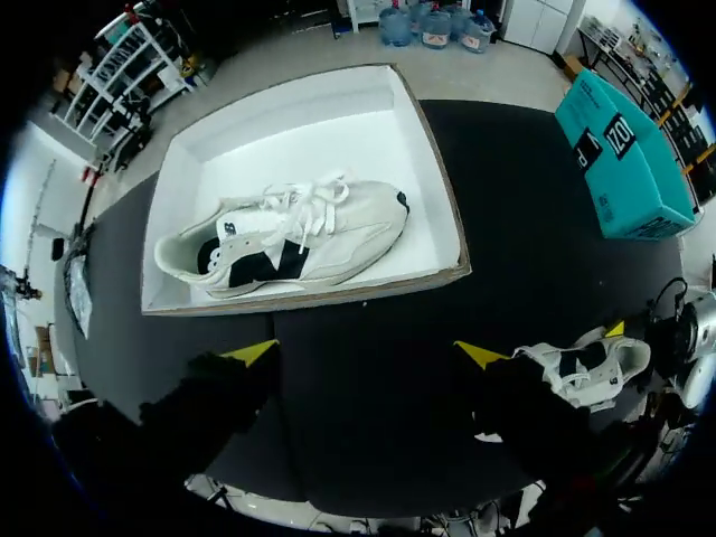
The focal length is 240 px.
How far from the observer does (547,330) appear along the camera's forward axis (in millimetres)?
242

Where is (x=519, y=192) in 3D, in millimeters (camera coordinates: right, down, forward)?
(231, -104, 282)

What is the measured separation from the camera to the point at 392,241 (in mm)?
251

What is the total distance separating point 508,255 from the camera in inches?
10.56

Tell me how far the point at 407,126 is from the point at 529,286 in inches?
10.56

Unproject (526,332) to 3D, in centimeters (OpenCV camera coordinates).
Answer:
(21.5, 9.2, 24.7)

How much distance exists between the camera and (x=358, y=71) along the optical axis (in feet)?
0.787

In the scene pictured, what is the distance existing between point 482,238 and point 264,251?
0.257m

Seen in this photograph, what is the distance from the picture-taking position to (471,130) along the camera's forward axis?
0.309 meters

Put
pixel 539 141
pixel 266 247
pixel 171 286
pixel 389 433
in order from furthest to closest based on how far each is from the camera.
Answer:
1. pixel 539 141
2. pixel 171 286
3. pixel 389 433
4. pixel 266 247

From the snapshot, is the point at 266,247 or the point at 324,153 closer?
the point at 266,247

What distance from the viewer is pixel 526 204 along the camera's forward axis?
0.278 m

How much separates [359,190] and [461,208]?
0.481ft

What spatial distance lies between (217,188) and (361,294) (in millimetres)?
325

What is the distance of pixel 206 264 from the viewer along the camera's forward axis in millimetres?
257

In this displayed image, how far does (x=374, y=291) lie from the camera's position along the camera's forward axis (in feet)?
0.589

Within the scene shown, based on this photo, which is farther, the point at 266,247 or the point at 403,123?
the point at 403,123

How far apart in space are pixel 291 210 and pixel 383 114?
0.805 ft

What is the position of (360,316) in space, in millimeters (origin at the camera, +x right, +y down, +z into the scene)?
(-3, 62, 274)

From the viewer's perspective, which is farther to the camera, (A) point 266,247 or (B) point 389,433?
(B) point 389,433

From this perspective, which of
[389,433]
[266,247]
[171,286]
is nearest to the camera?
[266,247]

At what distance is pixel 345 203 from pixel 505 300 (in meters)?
0.227

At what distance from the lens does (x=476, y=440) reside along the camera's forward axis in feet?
0.741
